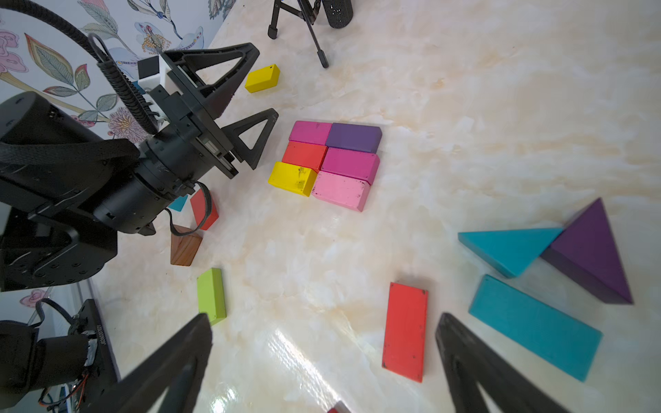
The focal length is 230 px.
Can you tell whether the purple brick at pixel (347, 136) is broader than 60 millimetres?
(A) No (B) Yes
A
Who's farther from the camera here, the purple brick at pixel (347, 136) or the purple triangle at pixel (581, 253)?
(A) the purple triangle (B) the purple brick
B
